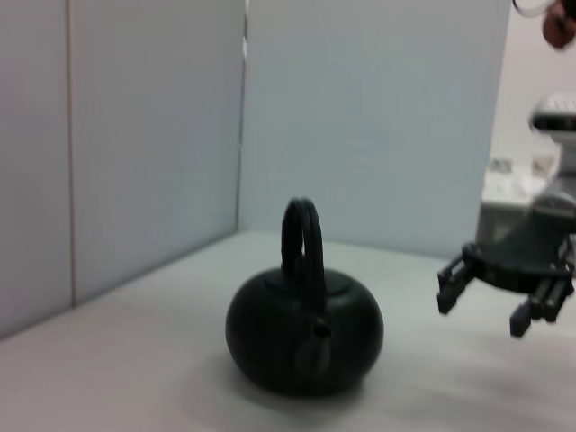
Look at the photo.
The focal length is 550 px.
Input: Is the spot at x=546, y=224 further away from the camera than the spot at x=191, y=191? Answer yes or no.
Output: no
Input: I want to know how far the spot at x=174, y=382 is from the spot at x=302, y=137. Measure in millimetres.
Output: 535mm
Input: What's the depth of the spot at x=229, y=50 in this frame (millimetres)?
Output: 854mm
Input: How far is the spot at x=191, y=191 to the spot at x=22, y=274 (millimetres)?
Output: 311mm
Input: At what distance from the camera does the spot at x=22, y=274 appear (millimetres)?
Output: 535mm
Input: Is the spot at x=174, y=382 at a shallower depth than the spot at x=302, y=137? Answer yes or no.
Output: yes
